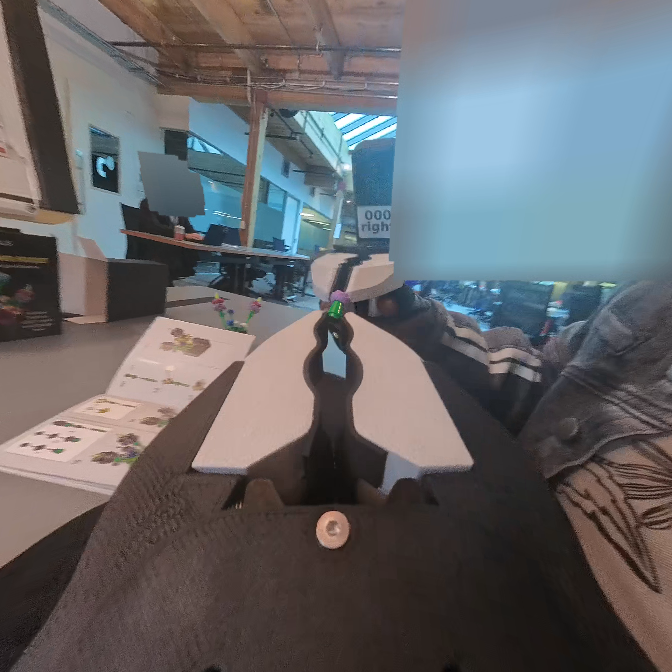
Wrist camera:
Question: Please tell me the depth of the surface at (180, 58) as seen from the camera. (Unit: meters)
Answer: 4.197 meters.

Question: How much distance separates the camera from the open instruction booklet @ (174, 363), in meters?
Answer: 0.301 meters.

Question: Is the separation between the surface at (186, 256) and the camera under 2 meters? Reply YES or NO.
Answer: NO.

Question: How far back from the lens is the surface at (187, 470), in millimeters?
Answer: 63 millimeters.

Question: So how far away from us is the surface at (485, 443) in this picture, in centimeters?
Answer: 6.8 centimeters.

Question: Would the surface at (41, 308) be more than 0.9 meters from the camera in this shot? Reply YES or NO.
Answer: NO.

